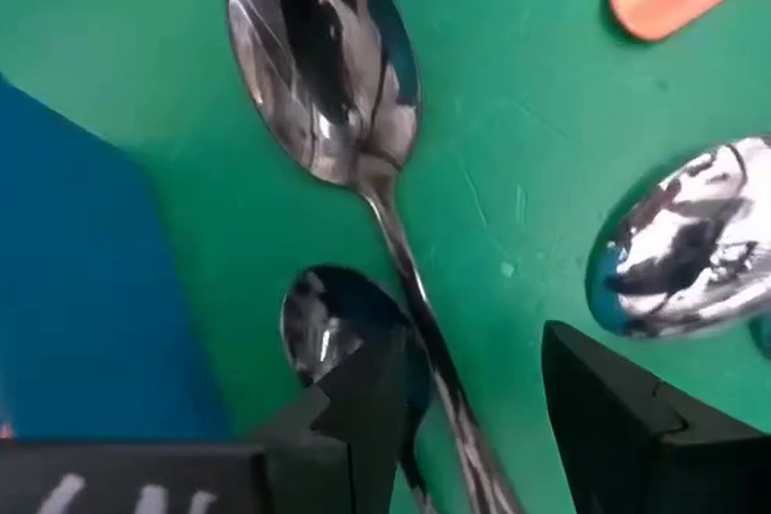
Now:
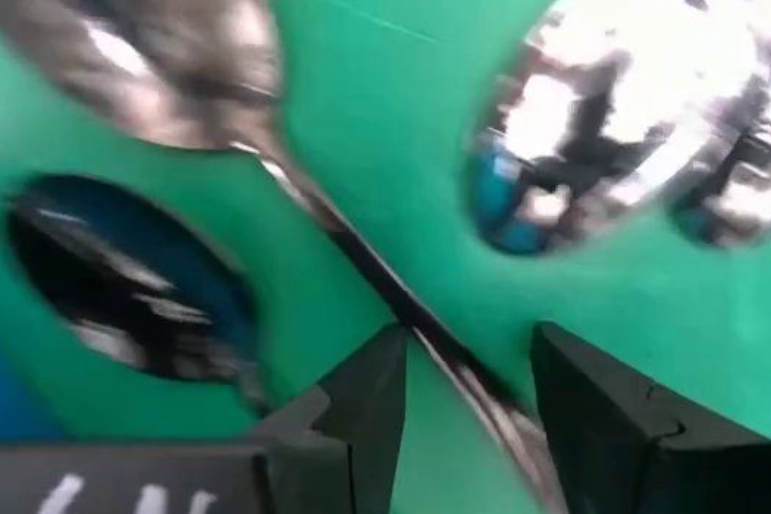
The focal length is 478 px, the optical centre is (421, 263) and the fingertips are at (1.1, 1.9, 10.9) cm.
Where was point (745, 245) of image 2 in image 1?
out of view
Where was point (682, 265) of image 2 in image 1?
[750, 368]
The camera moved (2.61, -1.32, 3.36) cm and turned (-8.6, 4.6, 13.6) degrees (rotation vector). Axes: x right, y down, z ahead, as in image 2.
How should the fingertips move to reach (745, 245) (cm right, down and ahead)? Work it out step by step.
Same point in image 1: out of view, so can't triangulate
Depth by eye: about 11.0 cm
Right of the camera = (x - centre x) * depth / focal length = (745 - 421) * 11.0 / 478 = 7.5 cm
Down from the camera = (y - centre y) * depth / focal length = (245 - 263) * 11.0 / 478 = -0.4 cm
Offset = (right, down, depth) - fingertips = (7.5, -0.4, 11.0) - (1.1, 1.9, 10.9) = (6.4, -2.3, 0.1) cm
Between the fingers? no
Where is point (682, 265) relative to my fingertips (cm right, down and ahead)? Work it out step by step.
Same point in image 1: (750, 368)
Lens distortion: small
Without the rotation = (750, 368) rotated by (8.6, -4.6, -13.6) degrees = (700, 221)
Disparity in y = 221 - 265 = -44 px
Pixels from centre = 221 - 263 = -42 px
Depth = (focal length * move down - pixels from centre * move ahead) / disparity = (478 * (-1.32) - (-42) * 3.36) / (-44) = (-630.96 - (-141.12)) / (-44) = -489.84 / (-44) = 11.1 cm
Right of the camera = (x - centre x) * depth / focal length = (682 - 421) * 11.1 / 478 = 6.1 cm
Down from the camera = (y - centre y) * depth / focal length = (265 - 263) * 11.1 / 478 = 0.0 cm
Offset = (right, down, depth) - fingertips = (6.1, 0.0, 11.1) - (1.1, 1.9, 10.9) = (5.0, -1.9, 0.2) cm
Between the fingers? no
